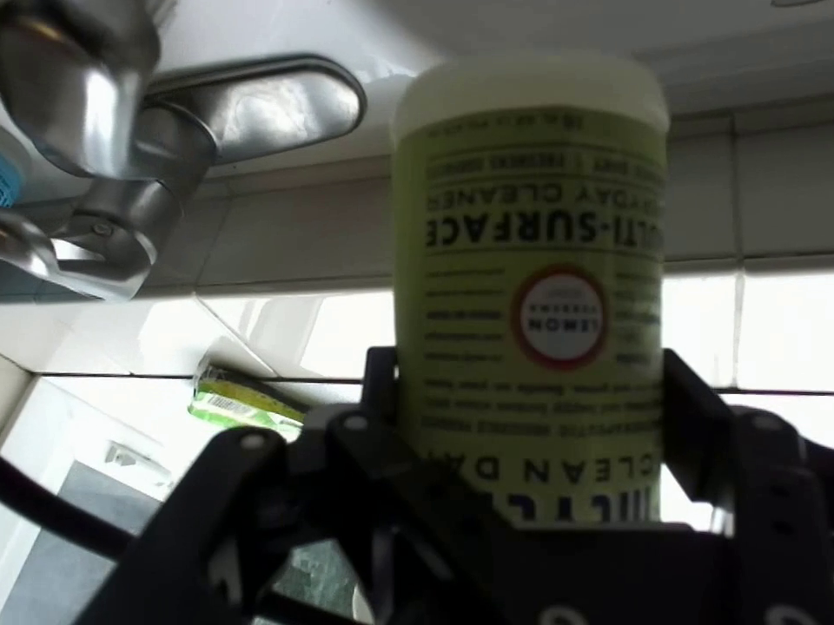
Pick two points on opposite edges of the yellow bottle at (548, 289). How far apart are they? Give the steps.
Actual size ≈ 5.9 cm
Edge pixels: (393, 289), (660, 289)
Size in pixels = 660 − 393 = 267 px
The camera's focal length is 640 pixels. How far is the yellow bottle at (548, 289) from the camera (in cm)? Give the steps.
Depth = focal length × actual size / size in pixels = 640 × 5.9 / 267 = 14.1 cm
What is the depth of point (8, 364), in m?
0.60
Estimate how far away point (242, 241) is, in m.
0.42
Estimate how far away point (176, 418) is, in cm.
62.0
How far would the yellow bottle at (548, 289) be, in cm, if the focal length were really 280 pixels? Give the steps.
Depth = focal length × actual size / size in pixels = 280 × 5.9 / 267 = 6.2 cm
